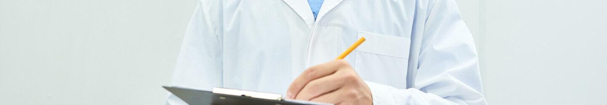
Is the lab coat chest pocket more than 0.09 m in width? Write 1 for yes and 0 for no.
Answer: 1
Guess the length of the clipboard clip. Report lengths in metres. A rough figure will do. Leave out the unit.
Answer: 0.1
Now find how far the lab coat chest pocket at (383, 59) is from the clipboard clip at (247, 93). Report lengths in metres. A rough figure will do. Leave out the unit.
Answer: 0.6
